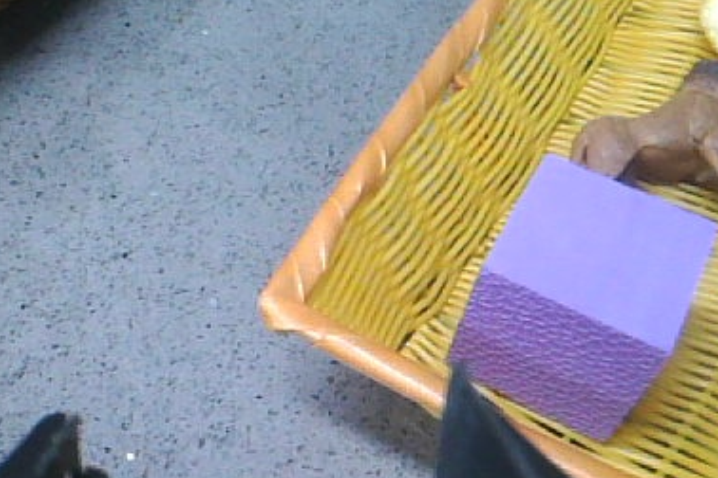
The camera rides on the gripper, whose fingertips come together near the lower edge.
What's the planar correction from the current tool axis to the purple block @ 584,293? right: 9.9 centimeters, down: 5.2 centimeters
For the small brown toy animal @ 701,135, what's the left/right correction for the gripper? right: 17.8 centimeters
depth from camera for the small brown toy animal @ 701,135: 37.9 centimeters
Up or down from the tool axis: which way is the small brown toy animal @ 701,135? down
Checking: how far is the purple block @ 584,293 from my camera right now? 28.8 centimeters
